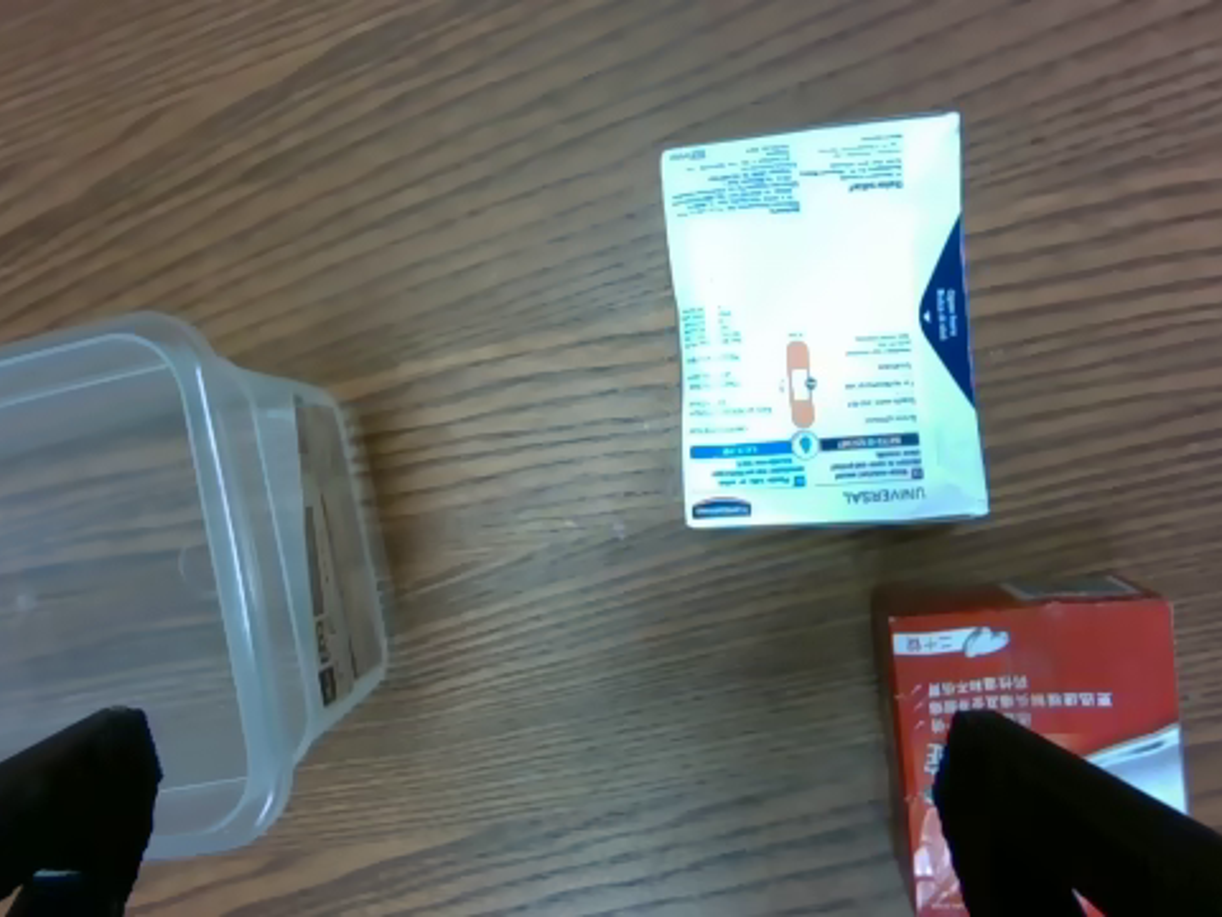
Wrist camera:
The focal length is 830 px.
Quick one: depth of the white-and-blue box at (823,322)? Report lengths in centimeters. Roughly 22.6 cm.
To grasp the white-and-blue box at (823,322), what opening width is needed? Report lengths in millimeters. Around 76 mm across.
